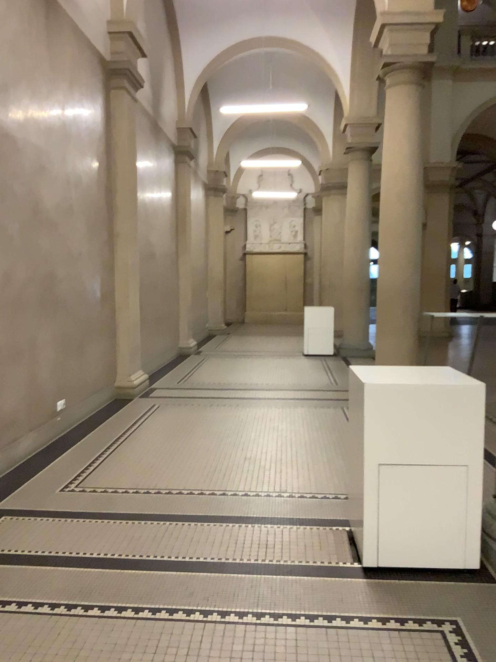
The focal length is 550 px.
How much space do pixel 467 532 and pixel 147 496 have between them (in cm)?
211

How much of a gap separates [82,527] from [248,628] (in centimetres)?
141

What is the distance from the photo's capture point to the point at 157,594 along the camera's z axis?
104 inches

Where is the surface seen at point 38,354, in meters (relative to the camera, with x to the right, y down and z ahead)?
(-1.87, 0.22, 4.90)

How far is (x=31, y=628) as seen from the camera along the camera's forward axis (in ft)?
7.83

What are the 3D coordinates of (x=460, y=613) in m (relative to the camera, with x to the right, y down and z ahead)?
(0.96, 1.29, 2.52)

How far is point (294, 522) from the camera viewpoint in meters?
3.45

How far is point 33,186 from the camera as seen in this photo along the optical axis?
4773 mm

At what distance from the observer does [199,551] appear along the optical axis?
10.1 feet

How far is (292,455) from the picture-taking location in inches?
185

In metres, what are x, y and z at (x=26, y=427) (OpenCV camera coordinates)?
(-1.90, 0.83, 4.72)

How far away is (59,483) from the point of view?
4.13m

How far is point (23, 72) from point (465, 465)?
14.6 feet

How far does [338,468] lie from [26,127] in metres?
3.83

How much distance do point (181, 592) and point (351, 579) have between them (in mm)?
852

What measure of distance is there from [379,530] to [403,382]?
0.78 m

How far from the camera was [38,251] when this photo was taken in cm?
488

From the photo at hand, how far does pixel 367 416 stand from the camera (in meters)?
2.82
